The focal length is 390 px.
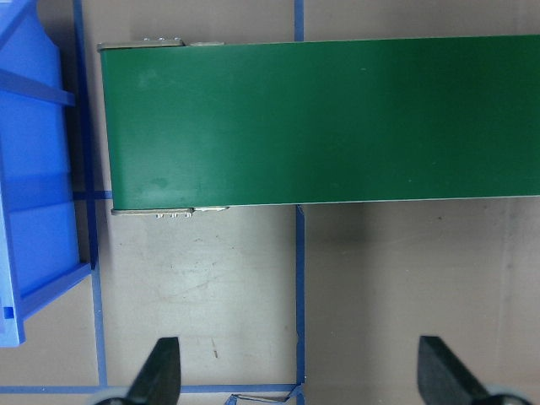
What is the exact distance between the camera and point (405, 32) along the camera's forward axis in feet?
1.40

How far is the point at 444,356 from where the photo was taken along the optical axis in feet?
0.42

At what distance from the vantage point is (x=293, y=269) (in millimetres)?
458

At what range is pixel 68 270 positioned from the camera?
0.42 meters

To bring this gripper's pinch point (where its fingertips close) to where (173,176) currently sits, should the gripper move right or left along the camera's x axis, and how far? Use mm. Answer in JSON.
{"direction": "left", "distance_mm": 107}

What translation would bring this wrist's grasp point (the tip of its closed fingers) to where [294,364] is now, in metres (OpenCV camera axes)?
(0.015, 0.136, 0.311)

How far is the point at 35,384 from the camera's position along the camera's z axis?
475 mm

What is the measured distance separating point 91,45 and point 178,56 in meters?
0.13

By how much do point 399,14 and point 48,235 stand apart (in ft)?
1.42

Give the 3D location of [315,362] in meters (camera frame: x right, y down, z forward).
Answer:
(0.052, 0.191, 0.471)

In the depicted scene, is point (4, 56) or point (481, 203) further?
point (481, 203)

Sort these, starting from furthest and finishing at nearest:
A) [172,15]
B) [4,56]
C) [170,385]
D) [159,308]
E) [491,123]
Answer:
[159,308] > [172,15] > [491,123] > [4,56] > [170,385]

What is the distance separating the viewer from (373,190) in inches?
14.88

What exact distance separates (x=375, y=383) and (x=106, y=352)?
32.7cm

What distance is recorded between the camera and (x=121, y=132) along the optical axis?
0.37m

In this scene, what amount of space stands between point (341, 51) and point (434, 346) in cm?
29.8

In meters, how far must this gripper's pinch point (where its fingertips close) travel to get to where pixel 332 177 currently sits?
0.24

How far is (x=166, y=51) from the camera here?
1.185 ft

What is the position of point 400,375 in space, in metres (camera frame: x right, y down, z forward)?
(0.155, 0.207, 0.473)

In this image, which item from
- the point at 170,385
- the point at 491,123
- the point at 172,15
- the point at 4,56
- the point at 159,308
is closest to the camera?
the point at 170,385

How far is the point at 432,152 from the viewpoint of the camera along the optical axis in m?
0.37

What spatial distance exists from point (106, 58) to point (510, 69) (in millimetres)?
376

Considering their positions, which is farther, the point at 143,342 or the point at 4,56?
the point at 143,342

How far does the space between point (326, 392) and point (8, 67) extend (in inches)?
18.61

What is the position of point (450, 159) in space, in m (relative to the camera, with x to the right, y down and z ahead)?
(0.170, -0.042, 0.375)

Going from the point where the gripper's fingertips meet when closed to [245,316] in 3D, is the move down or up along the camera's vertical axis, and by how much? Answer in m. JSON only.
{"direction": "down", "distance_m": 0.076}

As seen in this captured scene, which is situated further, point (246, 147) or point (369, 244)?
point (369, 244)
